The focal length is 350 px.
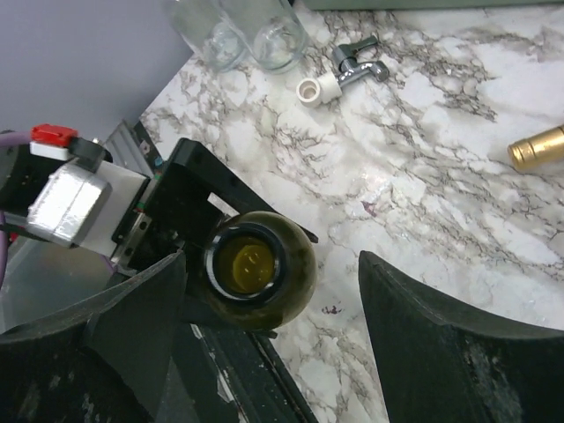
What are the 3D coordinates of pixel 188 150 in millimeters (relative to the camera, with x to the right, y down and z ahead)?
(-66, -44, 237)

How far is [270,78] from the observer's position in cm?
58.1

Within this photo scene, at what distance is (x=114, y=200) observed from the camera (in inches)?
9.00

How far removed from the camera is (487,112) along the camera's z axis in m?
0.394

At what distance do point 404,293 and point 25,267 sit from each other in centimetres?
95.9

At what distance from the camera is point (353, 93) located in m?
0.491

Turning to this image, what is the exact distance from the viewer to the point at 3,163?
0.222 m

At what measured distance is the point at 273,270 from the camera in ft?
0.596

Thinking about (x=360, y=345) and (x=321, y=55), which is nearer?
(x=360, y=345)

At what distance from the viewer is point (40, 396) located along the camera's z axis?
6.3cm

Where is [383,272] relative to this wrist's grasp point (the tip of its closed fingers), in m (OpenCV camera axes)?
(0.038, -0.001, -0.038)

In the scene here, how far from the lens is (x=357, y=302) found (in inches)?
15.99

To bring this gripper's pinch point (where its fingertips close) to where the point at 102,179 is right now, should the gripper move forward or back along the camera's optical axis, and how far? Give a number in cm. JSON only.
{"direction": "forward", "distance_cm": 4.2}

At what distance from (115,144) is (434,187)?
0.669 meters

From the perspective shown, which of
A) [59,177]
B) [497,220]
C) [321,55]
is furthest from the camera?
[321,55]

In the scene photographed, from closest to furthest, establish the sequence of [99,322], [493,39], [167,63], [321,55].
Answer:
[99,322] → [493,39] → [321,55] → [167,63]

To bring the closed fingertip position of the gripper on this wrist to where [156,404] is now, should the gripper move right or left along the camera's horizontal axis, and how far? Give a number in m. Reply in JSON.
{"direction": "left", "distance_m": 0.037}

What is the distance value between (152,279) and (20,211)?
0.179 m

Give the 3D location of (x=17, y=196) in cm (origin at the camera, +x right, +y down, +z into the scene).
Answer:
(-17.7, -1.1, 22.6)

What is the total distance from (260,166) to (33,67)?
0.454 metres

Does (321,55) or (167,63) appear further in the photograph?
(167,63)

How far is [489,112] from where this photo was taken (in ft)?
1.291

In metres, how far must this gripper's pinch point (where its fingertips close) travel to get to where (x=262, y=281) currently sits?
0.042

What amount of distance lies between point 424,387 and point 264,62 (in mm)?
571

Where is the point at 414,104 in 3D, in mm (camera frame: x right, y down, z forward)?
(167, -141, 442)
